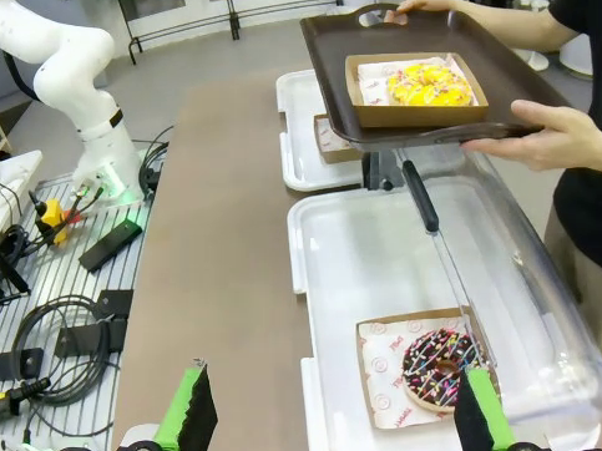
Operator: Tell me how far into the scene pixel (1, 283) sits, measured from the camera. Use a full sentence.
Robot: Pixel (1, 283) is at a depth of 903 millimetres.
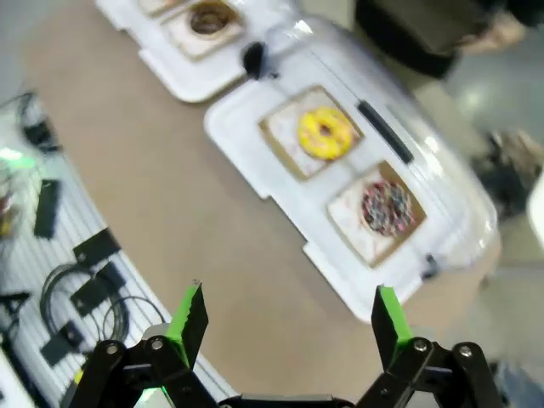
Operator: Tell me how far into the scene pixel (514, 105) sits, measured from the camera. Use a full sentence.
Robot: Pixel (514, 105) is at a depth of 1785 millimetres.
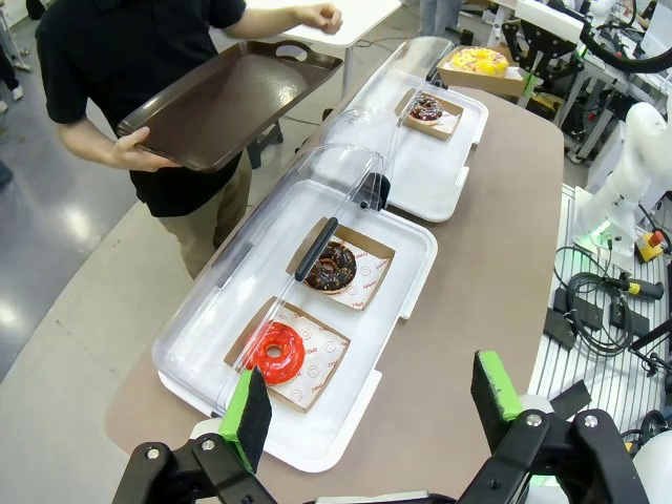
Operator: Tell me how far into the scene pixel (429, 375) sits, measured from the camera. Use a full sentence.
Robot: Pixel (429, 375) is at a depth of 591 millimetres.
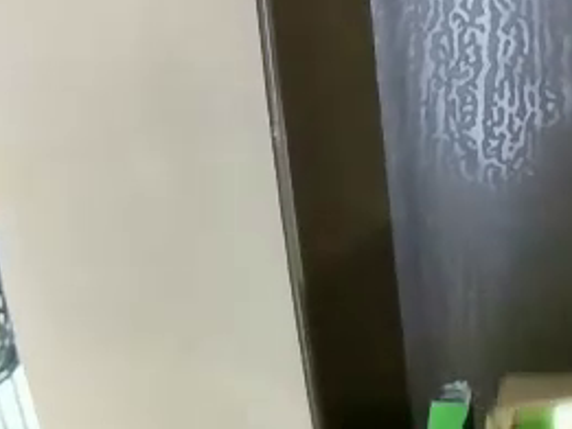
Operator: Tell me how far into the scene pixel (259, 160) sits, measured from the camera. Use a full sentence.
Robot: Pixel (259, 160) is at a depth of 433 millimetres.
